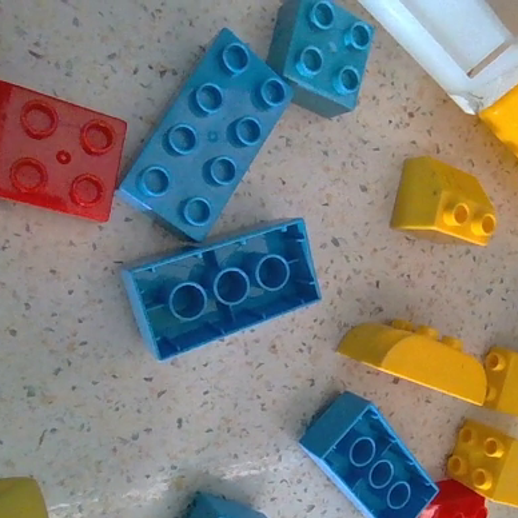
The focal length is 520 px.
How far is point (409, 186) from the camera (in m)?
0.225
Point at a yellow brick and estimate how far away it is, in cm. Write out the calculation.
Pixel: (442, 206)
Opposite edges: (398, 191), (493, 212)
Apparent size = √((493 - 398)² + (212 - 191)²) = 97 px
True size ≈ 4.1 cm
Distance = focal length · true size / apparent size = 520 · 4.1 / 97 = 22.0 cm
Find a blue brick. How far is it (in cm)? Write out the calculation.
Pixel: (190, 167)
Opposite edges: (158, 219), (258, 59)
Apparent size = √((258 - 158)² + (219 - 59)²) = 189 px
True size ≈ 6.3 cm
Distance = focal length · true size / apparent size = 520 · 6.3 / 189 = 17.3 cm
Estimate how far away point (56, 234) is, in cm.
17.0
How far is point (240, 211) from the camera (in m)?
0.198
